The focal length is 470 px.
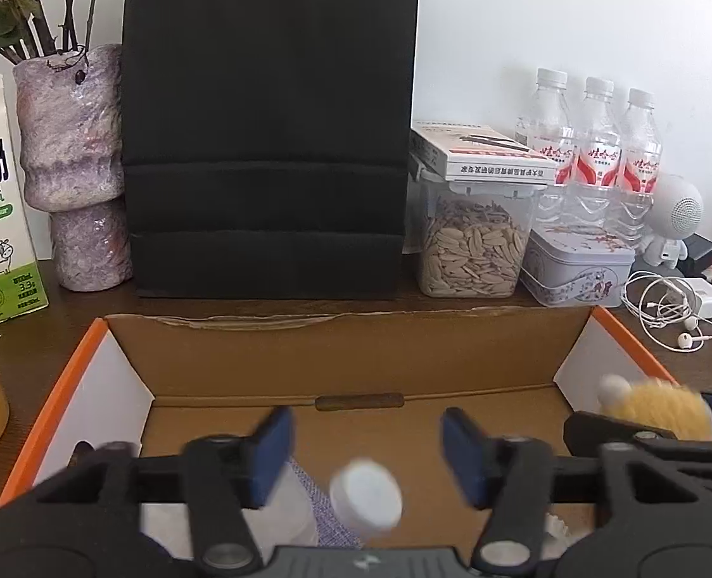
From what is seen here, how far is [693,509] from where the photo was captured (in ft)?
0.189

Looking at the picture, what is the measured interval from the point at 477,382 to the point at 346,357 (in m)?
0.096

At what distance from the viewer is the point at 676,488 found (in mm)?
69

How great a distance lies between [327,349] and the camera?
0.291m

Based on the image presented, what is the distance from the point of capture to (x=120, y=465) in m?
0.082

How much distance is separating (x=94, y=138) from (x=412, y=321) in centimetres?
32.4

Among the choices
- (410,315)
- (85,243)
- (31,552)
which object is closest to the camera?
(31,552)

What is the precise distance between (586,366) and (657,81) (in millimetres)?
418

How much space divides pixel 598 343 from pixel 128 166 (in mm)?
409

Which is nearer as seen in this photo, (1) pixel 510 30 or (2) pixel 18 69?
(2) pixel 18 69

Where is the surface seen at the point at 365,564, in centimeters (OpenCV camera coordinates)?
(0.1, 3.7, 5.6)

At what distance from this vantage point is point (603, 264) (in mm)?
426

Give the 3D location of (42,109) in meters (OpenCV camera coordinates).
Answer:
(-0.279, -0.161, 0.332)

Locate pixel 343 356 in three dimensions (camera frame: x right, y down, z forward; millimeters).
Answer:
(-8, 42, 295)

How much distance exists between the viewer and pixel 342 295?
0.445 metres

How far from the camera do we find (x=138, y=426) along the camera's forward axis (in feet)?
0.870

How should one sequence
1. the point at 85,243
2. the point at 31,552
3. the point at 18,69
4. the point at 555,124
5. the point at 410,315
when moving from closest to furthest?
1. the point at 31,552
2. the point at 410,315
3. the point at 18,69
4. the point at 85,243
5. the point at 555,124

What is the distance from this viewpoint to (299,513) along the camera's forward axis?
144mm

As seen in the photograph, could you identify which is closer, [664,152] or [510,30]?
[510,30]

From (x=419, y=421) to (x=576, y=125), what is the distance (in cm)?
37.5

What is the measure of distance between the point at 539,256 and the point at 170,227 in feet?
1.169

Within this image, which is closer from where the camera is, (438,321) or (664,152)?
(438,321)

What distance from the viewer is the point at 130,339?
0.271m
